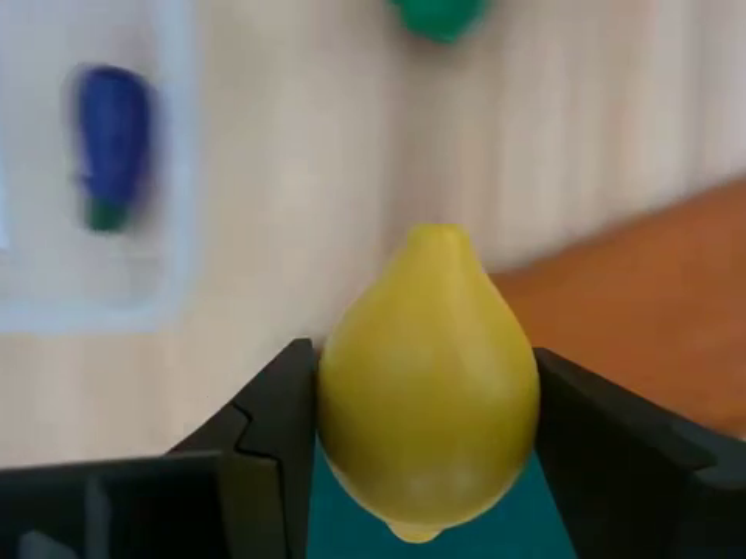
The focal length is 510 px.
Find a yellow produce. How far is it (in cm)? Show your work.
Position in the image: (429, 395)
Edges: (363, 293), (491, 505)
Size in pixels = √((491 - 363)² + (505 - 293)²) = 248 px
Real size ≈ 4.5 cm
Distance from the camera = focal length × real size / size in pixels = 510 × 4.5 / 248 = 9.3 cm
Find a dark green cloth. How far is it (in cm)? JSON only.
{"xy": [518, 530], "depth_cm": 24.0}
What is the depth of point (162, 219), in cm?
25.0
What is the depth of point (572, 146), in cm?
24.3
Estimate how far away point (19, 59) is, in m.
0.244
